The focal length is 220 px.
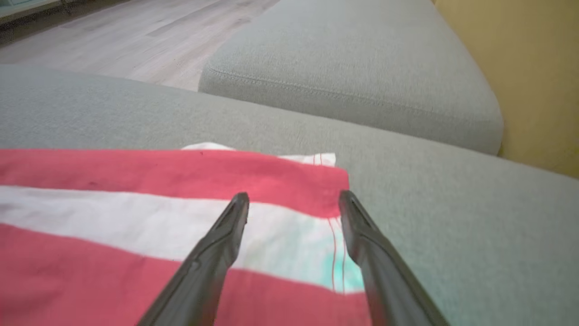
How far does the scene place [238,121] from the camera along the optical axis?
22.5cm

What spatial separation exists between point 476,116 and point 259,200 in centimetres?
38.8

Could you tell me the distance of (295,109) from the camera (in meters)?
0.376

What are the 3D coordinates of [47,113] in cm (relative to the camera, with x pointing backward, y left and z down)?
(-21.6, 24.8, -6.9)

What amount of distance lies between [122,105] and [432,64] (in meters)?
0.484

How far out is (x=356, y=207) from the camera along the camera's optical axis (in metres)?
0.093

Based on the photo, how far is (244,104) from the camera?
0.838 ft

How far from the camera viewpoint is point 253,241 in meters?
0.121

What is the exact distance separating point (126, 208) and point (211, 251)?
8.9 centimetres

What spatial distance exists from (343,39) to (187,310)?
1.621 feet

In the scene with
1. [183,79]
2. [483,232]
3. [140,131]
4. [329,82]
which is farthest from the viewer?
[183,79]

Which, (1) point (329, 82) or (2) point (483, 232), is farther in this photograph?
(1) point (329, 82)

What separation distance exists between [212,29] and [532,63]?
1.689 metres

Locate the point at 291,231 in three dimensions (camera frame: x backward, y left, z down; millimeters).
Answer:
(-125, -1, 28)

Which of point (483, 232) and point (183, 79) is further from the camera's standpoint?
point (183, 79)

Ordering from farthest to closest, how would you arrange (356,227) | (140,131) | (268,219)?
(140,131)
(268,219)
(356,227)

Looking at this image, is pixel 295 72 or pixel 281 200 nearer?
pixel 281 200

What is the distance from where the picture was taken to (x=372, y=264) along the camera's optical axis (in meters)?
0.071

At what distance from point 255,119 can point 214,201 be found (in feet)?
0.403

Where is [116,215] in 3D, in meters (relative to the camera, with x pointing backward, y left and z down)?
(-0.126, 0.100, 0.020)

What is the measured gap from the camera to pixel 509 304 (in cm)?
11.8

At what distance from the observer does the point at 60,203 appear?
0.416ft

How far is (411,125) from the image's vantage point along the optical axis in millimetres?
351
